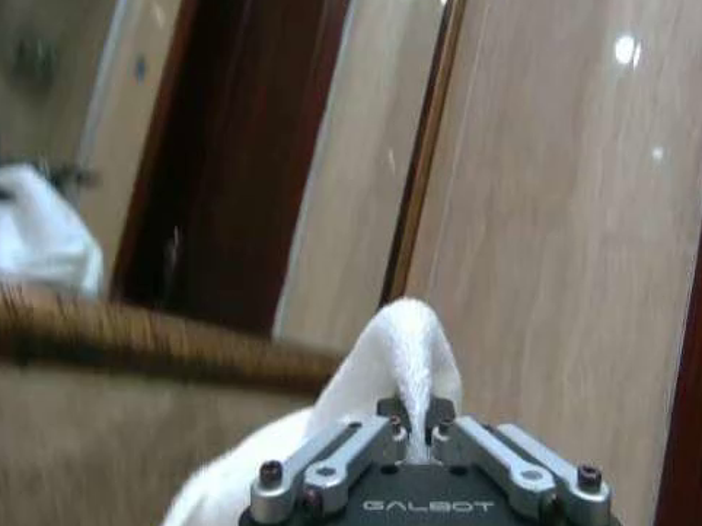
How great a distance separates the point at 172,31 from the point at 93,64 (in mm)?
432

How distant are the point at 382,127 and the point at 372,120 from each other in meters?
0.030

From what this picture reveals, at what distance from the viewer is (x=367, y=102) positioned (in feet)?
3.222

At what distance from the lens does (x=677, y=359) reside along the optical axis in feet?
1.842

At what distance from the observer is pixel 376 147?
3.090ft

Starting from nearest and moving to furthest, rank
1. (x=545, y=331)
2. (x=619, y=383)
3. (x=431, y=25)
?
(x=619, y=383)
(x=545, y=331)
(x=431, y=25)

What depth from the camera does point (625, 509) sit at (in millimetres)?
562

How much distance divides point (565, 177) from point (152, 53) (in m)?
1.384

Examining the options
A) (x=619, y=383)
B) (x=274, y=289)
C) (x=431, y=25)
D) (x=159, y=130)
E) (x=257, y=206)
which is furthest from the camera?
(x=159, y=130)

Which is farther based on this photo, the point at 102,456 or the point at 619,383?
the point at 619,383

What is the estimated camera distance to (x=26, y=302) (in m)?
0.388

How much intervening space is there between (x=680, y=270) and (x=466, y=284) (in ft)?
0.989

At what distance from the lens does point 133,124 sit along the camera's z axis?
1586mm

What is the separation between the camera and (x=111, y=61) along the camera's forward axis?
1.722 metres

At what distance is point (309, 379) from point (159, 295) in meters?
0.997

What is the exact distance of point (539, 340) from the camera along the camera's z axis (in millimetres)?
676

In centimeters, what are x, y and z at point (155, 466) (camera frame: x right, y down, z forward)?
(-19.0, 14.8, 47.9)

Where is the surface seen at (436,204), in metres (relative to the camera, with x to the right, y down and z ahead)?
(0.149, -0.076, 0.822)

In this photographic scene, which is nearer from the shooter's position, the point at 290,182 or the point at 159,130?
the point at 290,182

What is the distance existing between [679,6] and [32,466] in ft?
2.822

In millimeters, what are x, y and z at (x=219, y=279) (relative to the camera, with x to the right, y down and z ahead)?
(-355, 32, 1319)

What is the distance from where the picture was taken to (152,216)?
1.441 meters
